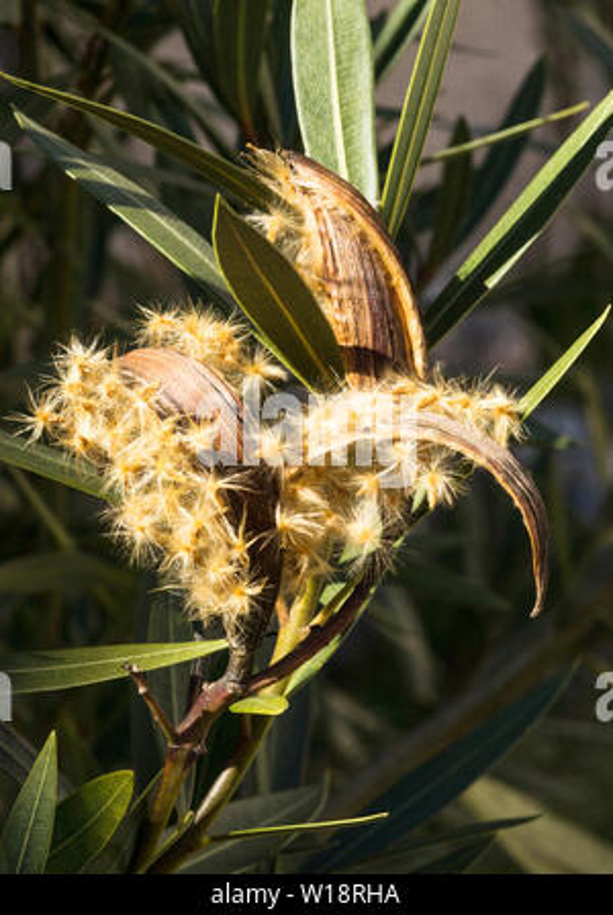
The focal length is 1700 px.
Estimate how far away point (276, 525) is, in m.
0.380
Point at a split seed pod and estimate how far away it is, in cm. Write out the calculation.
Location: (383, 317)
Endpoints: (260, 150), (542, 603)
Span in pixels = √((542 − 260)² + (603 − 150)²) = 534 px
True span ≈ 12.2 cm
Depth = focal length × true span / span in pixels = 1700 × 12.2 / 534 = 38.8 cm
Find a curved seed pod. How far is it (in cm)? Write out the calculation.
Location: (256, 487)
Endpoints: (174, 352), (264, 630)
Span in pixels = √((264 − 174)² + (630 − 352)²) = 292 px
True span ≈ 6.5 cm
Depth = focal length × true span / span in pixels = 1700 × 6.5 / 292 = 37.8 cm
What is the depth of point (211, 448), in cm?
37.2
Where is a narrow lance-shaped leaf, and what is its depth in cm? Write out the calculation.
Location: (135, 209)
Endpoints: (17, 113), (231, 303)
Span in pixels = √((231 − 17)² + (303 − 113)²) = 286 px
True span ≈ 7.2 cm
Depth = focal length × true span / span in pixels = 1700 × 7.2 / 286 = 42.8 cm
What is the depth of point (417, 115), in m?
0.407
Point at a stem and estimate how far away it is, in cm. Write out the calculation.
Location: (260, 726)
Endpoints: (168, 873), (366, 576)
Span in pixels = √((366 − 168)² + (873 − 576)²) = 357 px
True span ≈ 8.6 cm
Depth = focal length × true span / span in pixels = 1700 × 8.6 / 357 = 41.0 cm
